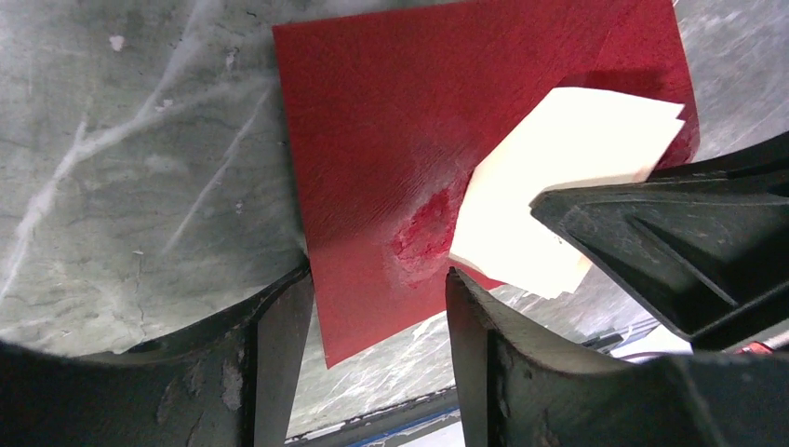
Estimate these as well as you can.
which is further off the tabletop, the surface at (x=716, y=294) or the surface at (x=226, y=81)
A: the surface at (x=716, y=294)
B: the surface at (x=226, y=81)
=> A
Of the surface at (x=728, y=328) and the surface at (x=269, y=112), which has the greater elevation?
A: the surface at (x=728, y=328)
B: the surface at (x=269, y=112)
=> A
